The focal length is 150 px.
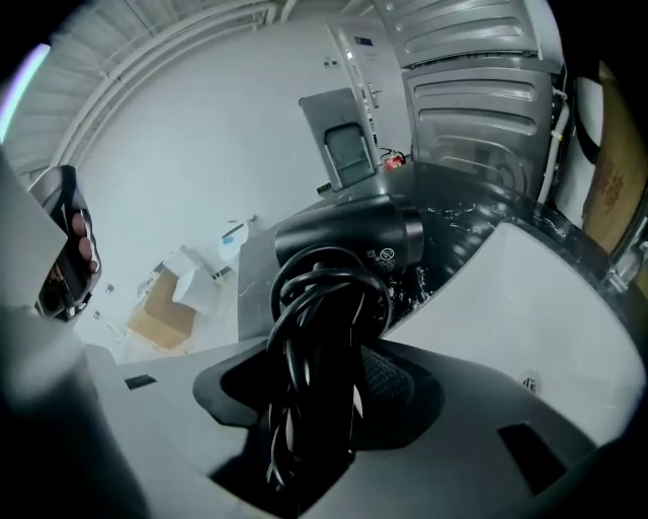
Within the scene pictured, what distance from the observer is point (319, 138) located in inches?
52.83

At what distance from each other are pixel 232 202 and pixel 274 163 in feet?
2.085

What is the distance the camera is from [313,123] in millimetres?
1239

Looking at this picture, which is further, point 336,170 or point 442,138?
point 336,170

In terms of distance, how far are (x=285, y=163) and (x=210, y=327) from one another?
7.131 ft

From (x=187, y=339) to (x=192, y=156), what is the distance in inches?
89.20

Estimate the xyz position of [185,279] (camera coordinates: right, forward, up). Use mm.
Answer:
(-1663, 1498, -250)

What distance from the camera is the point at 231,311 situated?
1.655 meters

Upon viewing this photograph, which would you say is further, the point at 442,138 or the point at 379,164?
the point at 379,164

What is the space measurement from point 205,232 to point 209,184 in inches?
22.23

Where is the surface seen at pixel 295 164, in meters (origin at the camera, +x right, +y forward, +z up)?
(-0.305, 1.554, 1.058)

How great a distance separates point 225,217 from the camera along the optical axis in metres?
1.576

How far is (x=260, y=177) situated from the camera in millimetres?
1500

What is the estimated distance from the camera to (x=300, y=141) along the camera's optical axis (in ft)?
4.677

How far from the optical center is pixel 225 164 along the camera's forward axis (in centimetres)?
127.8

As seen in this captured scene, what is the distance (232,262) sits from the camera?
1.272 m
